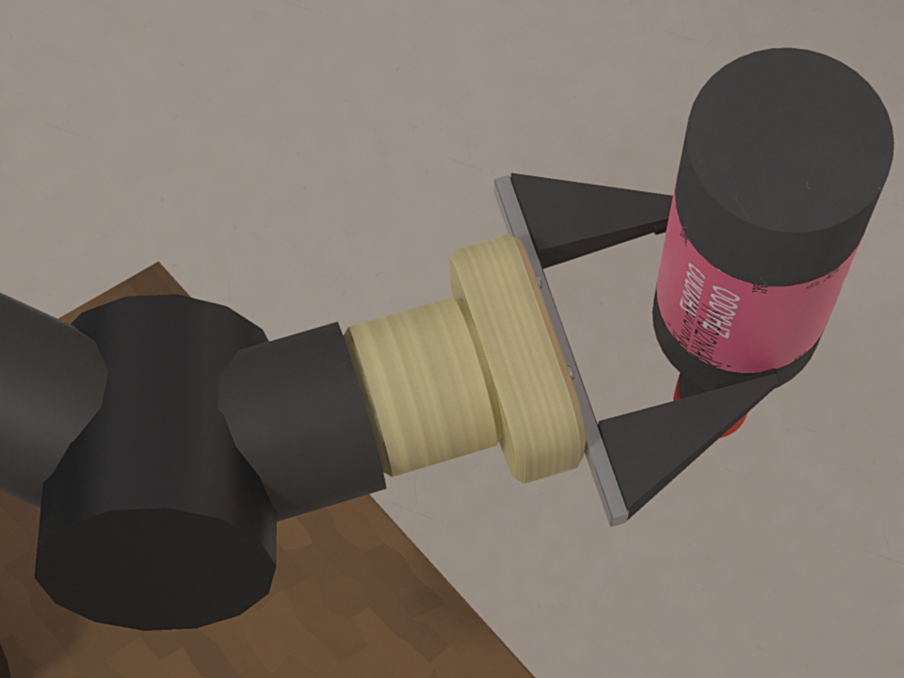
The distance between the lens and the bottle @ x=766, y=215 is 0.57 meters.
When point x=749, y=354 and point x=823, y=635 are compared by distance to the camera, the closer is point x=749, y=354.
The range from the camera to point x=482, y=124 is 2.33 meters.
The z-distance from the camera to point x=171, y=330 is 0.65 meters.
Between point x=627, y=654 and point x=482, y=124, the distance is 0.71 meters.
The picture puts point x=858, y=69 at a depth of 2.38 meters.
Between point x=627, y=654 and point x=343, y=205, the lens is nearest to point x=627, y=654.
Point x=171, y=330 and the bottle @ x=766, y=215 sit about 0.20 meters from each other.
